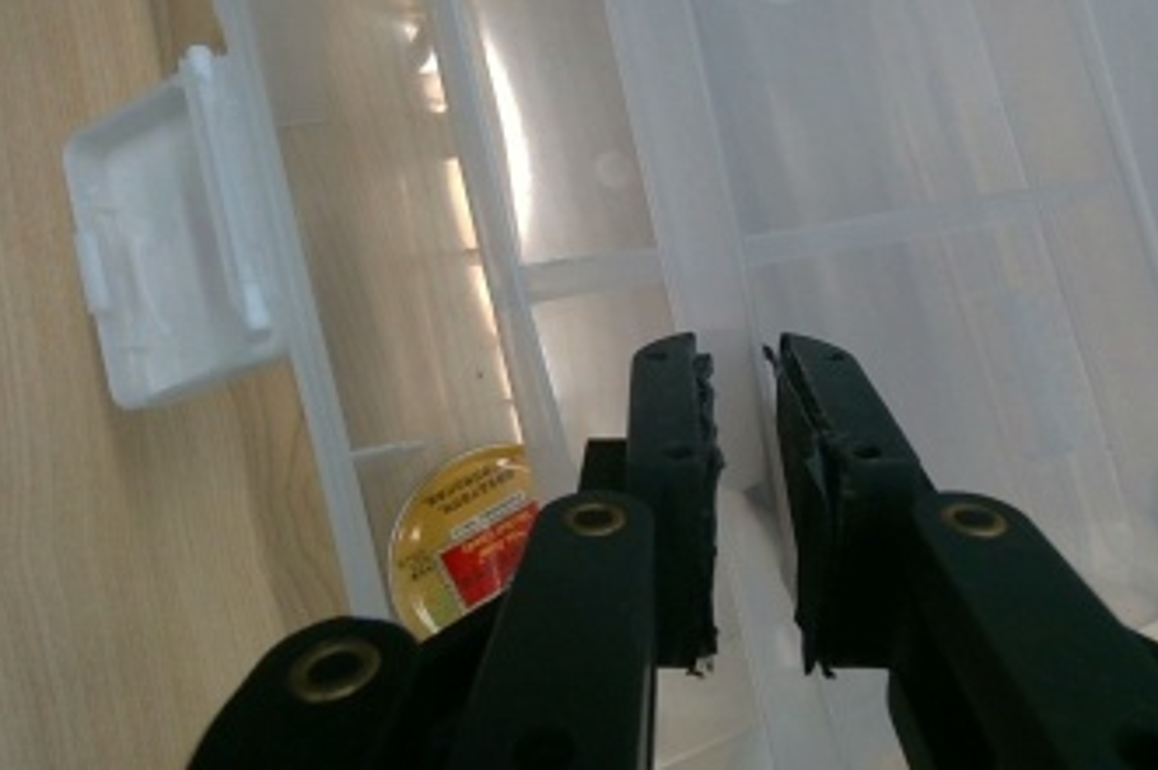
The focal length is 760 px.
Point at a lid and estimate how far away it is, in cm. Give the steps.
Position in the image: (159, 166)
Edge pixels: (147, 94), (198, 388)
Span in pixels = sqrt((198 - 147)**2 + (388 - 94)**2) = 298 px
True span ~ 6.9 cm
Distance from the camera = focal length * true span / span in pixels = 760 * 6.9 / 298 = 17.6 cm
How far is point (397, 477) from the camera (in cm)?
24.5
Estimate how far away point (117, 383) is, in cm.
17.1
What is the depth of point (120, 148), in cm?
17.9
